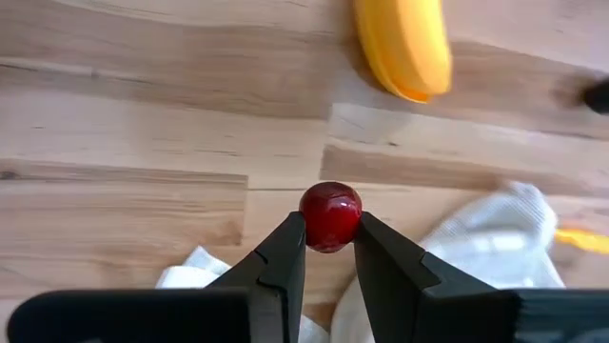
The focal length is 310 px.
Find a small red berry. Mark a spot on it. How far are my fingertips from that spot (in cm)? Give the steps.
Where the fingertips would meet: pixel (335, 228), depth ≈ 11.0 cm
Small red berry: pixel (331, 214), depth ≈ 9.6 cm
Forward = object depth − fingertip depth = 9.6 − 11.0 = -1.4 cm
Right of the fingertips ≈ -0.2 cm
Down from the fingertips ≈ -0.7 cm
Distance = √(forward² + right² + down²) = √((-1.4)² + (-0.2)² + (-0.7)²) = 1.6 cm
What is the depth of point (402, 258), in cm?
7.1
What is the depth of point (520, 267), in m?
0.197
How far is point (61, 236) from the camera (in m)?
0.155
